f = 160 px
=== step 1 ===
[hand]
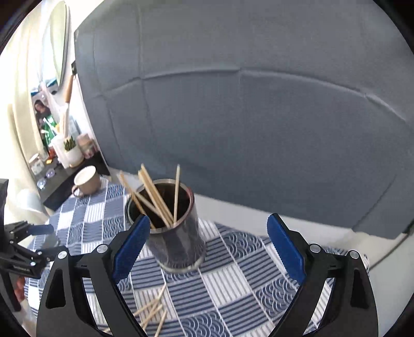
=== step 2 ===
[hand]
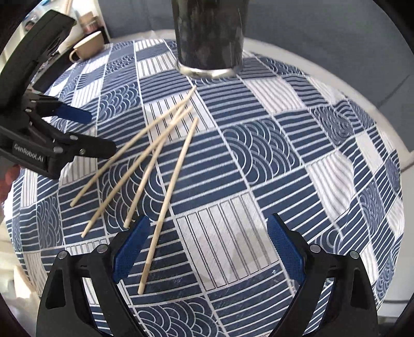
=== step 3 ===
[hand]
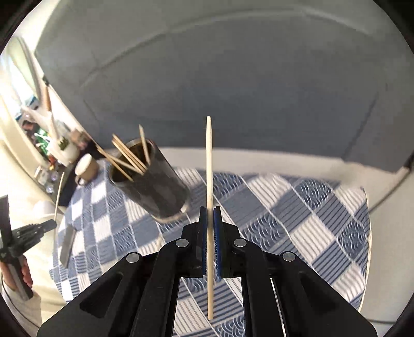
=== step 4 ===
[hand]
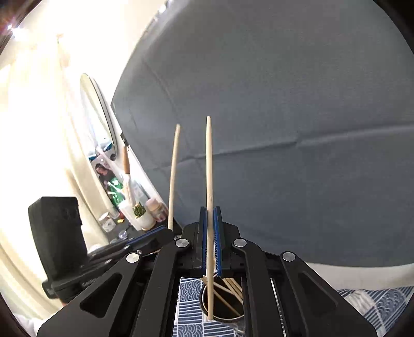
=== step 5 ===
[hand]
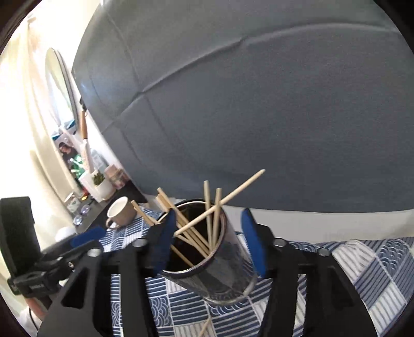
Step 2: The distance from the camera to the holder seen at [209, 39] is 0.152 metres.
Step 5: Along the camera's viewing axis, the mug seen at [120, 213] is 0.454 metres out.
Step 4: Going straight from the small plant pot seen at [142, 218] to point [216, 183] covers 0.470 metres.
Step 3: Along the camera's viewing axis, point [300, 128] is 0.273 metres out.
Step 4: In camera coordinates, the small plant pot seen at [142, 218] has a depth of 0.644 metres.
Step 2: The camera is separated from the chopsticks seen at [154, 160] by 0.154 metres.
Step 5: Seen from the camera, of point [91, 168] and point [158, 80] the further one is point [91, 168].
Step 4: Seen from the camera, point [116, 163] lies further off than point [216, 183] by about 0.610 metres.
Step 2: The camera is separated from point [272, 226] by 0.099 metres.
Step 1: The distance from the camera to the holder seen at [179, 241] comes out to 0.206 metres.
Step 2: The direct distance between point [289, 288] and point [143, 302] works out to 0.138 metres.
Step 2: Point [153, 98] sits 0.192 metres from the camera.
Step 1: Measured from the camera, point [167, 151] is 0.380 metres away.
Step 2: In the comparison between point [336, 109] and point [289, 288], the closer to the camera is point [289, 288].
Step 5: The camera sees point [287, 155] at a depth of 0.211 metres.
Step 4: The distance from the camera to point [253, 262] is 0.063 metres.
